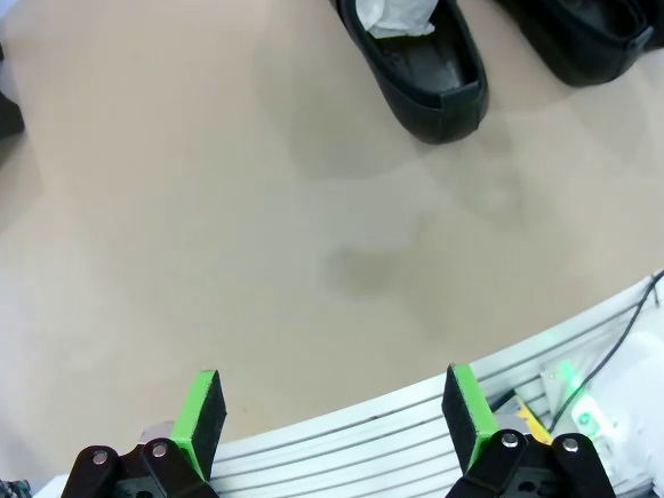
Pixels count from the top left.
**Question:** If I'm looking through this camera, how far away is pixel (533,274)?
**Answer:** 323 millimeters.

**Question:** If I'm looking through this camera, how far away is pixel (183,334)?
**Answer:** 374 millimeters.

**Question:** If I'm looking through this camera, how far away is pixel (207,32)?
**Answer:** 328 millimeters.

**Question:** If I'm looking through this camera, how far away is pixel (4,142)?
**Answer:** 376 millimeters.

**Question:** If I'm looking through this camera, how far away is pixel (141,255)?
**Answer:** 368 millimeters.

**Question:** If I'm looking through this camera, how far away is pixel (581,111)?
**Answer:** 295 millimeters.

